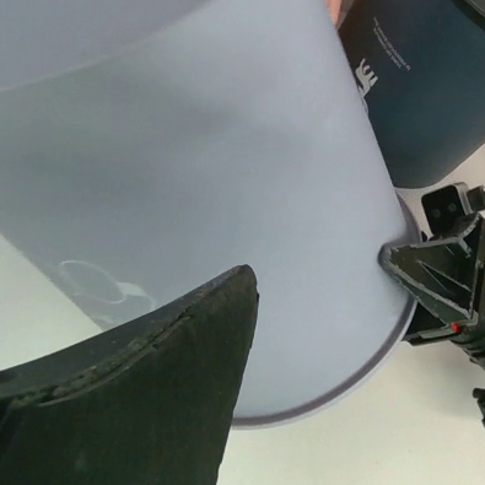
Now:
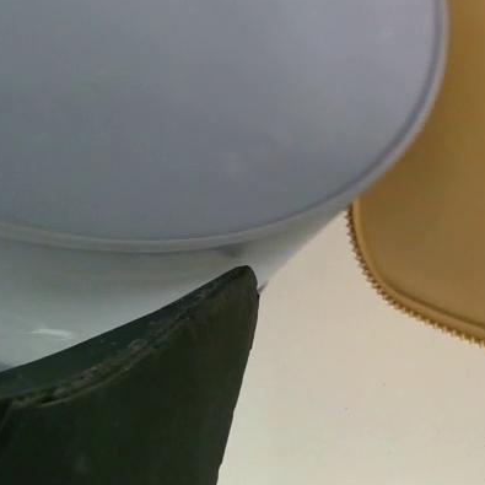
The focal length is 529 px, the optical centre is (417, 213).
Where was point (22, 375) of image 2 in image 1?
on the gripper
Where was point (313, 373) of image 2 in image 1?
[357, 427]
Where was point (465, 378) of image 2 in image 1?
[481, 462]
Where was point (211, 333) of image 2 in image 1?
on the gripper
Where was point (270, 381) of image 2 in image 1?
[323, 425]
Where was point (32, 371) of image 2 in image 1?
on the gripper
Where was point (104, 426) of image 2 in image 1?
on the gripper
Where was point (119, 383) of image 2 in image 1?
on the gripper
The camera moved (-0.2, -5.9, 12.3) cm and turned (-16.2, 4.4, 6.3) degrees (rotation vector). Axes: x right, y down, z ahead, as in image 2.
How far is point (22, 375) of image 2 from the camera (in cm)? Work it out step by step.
Match in image 1: it moves with the camera, so can't triangulate
Depth ≈ 7.7 cm
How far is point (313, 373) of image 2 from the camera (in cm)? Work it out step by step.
Match in image 1: (357, 427)
Lens distortion: small
Without the rotation = (357, 427) rotated by (16.2, -4.4, -6.3) degrees = (336, 275)
Shift in y = 275 - 373 = -98 px
Pixels from centre = 275 - 213 = 62 px
Depth = (focal length × move down - pixels from centre × move ahead) / shift = (529 × (-5.9) - 62 × 12.3) / (-98) = (-3121.1 - 762.6) / (-98) = -3883.7 / (-98) = 39.6 cm
